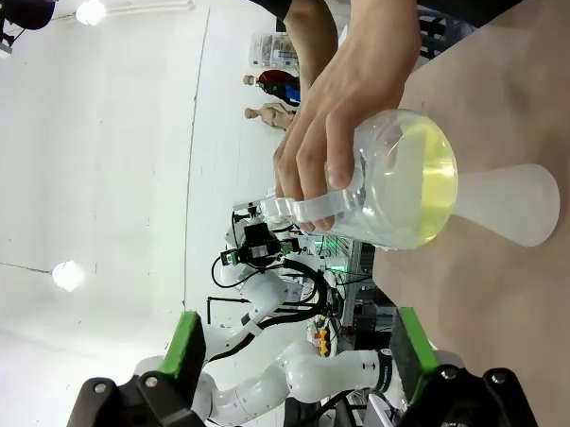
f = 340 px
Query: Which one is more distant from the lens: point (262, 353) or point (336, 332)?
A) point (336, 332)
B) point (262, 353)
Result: B
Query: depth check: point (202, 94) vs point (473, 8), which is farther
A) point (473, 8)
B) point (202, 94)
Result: B
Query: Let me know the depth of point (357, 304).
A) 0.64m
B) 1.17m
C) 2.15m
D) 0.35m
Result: C
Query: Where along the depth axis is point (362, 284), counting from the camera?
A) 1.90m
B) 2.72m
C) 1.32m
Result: A
